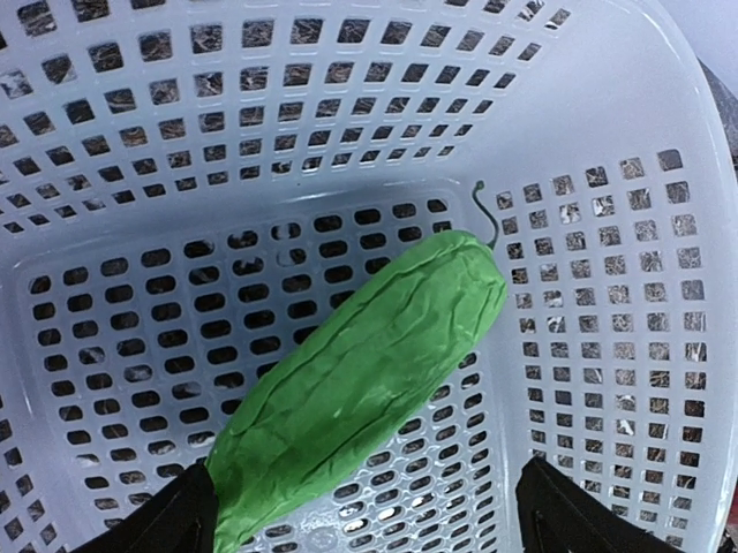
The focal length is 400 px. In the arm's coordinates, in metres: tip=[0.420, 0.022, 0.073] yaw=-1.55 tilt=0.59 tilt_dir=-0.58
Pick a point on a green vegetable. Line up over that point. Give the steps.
Green vegetable: pixel (370, 368)
Going straight down, the gripper lands at: (355, 473)
Gap right in the image ≈ 0.005 m
Gap up in the image ≈ 0.031 m
Image right, in the arm's axes = (cos(yaw), sin(yaw)) = (cos(-1.55), sin(-1.55)) = (0.021, -1.000)
Image up, in the arm's axes = (-sin(yaw), cos(yaw)) = (1.000, 0.021)
Move = gap right × image right + gap up × image up = 0.005 × (0.021, -1.000) + 0.031 × (1.000, 0.021) = (0.031, -0.004) m
Target = tip + move = (0.420, 0.022) + (0.031, -0.004) = (0.451, 0.018) m
Distance to move = √(0.031² + (-0.004)²) = 0.031 m
Lined up already (within 0.02 m)? 0.031 ≥ 0.02, so no
